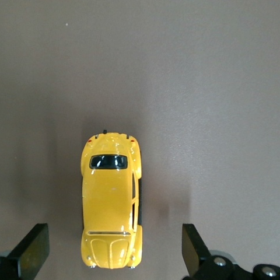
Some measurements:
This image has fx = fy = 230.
the surface at <112, 107> depth (from camera) (inches): 7.3
Euclidean distance the surface at <112, 107> to the car at <111, 201> (inches): 3.0
distance from camera to the car at <111, 201> (inches): 5.9
the surface at <155, 54> distance to camera (inches): 7.3
measured depth of the surface at <222, 107> (inches): 7.3
camera-to-surface at <167, 180> distance (inches): 7.4
